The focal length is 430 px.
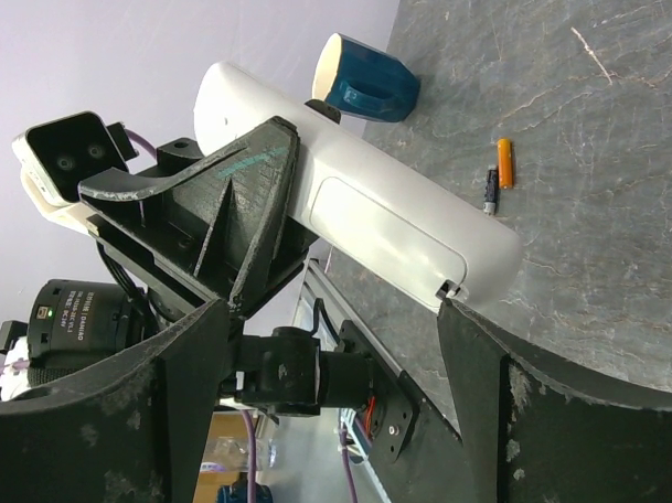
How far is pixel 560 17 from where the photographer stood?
337 millimetres

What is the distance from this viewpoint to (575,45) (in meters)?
0.318

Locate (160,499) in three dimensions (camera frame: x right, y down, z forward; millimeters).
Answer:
(-38, 54, 92)

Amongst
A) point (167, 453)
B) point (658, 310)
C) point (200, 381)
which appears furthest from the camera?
point (658, 310)

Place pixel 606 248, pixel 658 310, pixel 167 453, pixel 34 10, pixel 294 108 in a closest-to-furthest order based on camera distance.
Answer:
pixel 167 453
pixel 294 108
pixel 658 310
pixel 606 248
pixel 34 10

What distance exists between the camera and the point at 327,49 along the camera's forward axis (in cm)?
51.1

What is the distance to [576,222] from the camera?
29.3 centimetres

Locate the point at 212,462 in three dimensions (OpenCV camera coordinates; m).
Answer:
(-0.218, 0.373, 0.752)

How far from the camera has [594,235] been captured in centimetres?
27.9

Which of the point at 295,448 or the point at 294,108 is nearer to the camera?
the point at 294,108

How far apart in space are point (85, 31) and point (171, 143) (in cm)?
45.9

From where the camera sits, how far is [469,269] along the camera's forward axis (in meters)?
0.145

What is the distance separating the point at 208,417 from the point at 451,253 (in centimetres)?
9.3

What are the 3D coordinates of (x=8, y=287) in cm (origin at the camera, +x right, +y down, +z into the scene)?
(-49.2, 5.4, 64.2)

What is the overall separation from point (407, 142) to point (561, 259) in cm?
27.5

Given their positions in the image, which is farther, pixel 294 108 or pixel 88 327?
pixel 88 327

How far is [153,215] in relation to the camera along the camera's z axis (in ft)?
0.654

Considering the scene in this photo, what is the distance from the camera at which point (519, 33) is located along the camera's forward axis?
37.5 cm

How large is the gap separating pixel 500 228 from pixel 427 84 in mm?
407

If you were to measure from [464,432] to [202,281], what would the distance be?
0.120m

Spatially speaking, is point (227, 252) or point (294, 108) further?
point (227, 252)

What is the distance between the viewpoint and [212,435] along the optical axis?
0.782 m

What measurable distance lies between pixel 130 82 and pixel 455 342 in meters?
0.623
